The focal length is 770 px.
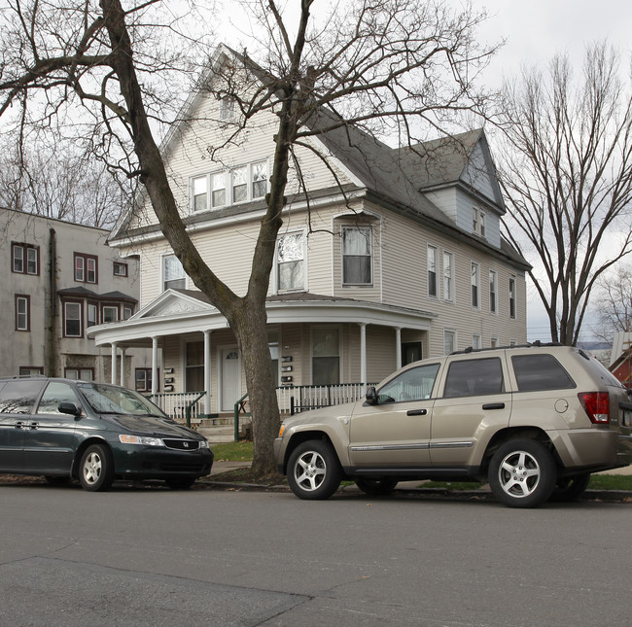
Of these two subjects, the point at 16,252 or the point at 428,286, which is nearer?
the point at 428,286

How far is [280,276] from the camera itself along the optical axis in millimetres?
23453

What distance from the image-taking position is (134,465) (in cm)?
1148

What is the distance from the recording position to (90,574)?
19.0 feet

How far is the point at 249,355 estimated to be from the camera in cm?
1331

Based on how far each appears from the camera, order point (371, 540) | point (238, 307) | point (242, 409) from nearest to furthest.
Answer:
1. point (371, 540)
2. point (238, 307)
3. point (242, 409)

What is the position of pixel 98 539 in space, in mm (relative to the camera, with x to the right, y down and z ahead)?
(-2057, 2144, 7254)

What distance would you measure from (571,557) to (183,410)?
59.4ft

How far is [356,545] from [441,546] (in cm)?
75

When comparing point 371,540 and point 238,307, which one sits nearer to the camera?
point 371,540

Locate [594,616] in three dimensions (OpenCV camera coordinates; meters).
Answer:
(1.63, 1.77, 4.48)

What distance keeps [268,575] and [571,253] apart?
20.1 metres

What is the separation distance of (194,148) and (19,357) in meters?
17.4

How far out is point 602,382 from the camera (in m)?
8.72

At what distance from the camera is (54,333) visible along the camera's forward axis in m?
39.6

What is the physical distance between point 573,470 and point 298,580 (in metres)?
4.34

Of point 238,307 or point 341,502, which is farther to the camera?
point 238,307

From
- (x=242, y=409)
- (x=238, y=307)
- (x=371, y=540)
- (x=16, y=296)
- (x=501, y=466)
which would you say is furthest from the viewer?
(x=16, y=296)

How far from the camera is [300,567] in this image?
5930mm

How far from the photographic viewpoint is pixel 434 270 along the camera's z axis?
25734 mm

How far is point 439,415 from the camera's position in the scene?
935 cm

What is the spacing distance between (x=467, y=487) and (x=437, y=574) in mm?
5471

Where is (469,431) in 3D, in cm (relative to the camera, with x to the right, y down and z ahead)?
(182, 140, 912)
